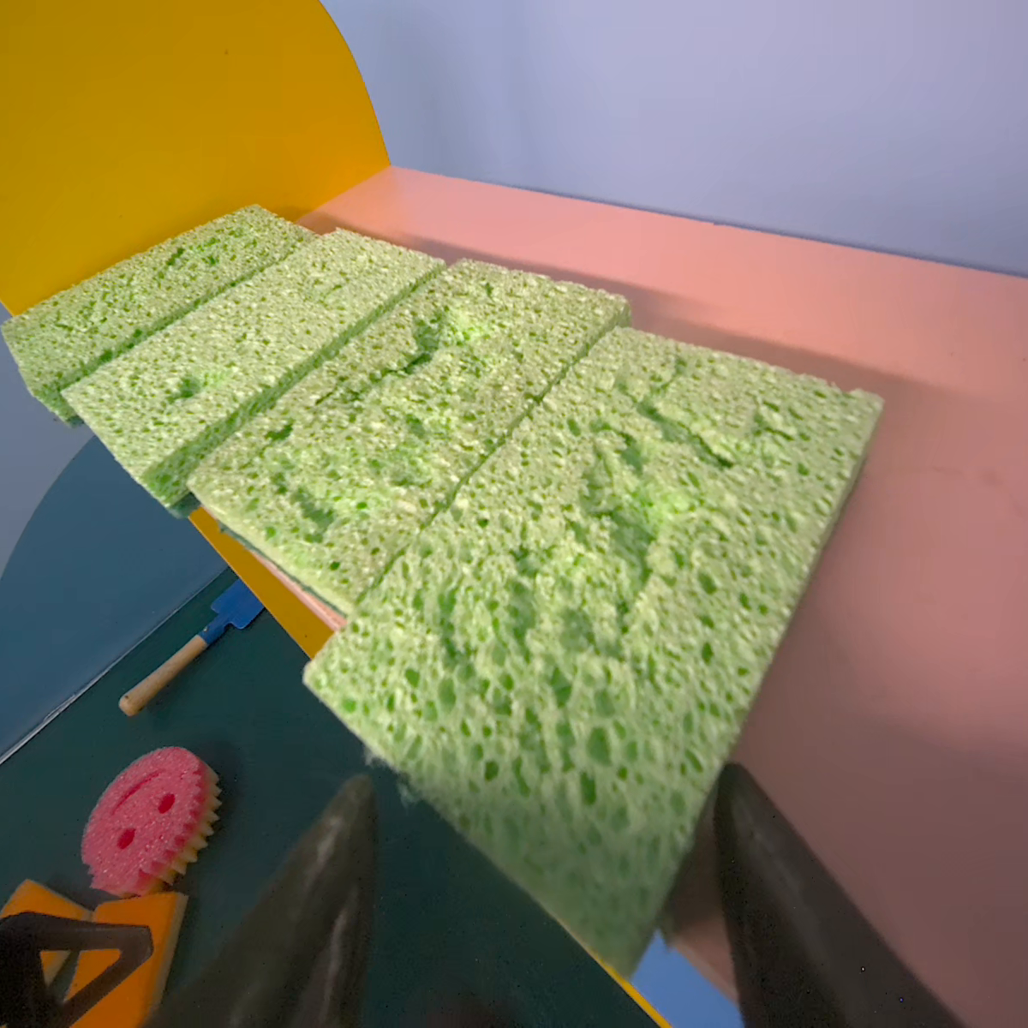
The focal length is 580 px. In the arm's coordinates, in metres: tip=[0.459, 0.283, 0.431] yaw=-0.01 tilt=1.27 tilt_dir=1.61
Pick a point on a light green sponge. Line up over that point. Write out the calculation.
Light green sponge: at (543, 666)
Going straight down, the gripper lands at: (528, 799)
Offset right in the picture ≈ 0.004 m
Offset up in the picture ≈ 0.017 m
Picture right, in the arm's axes = (cos(yaw), sin(yaw)) = (cos(-0.01), sin(-0.01)) = (1.000, -0.010)
Picture up, in the arm's axes = (-sin(yaw), cos(yaw)) = (0.010, 1.000)
Move = offset right × picture right + offset up × picture up = 0.004 × (1.000, -0.010) + 0.017 × (0.010, 1.000) = (0.004, 0.017) m
Goal = tip + move = (0.459, 0.283) + (0.004, 0.017) = (0.463, 0.300) m
Length of the move = √(0.004² + 0.017²) = 0.017 m
Lined up before moving (within 0.02 m)? 0.017 < 0.02, so yes
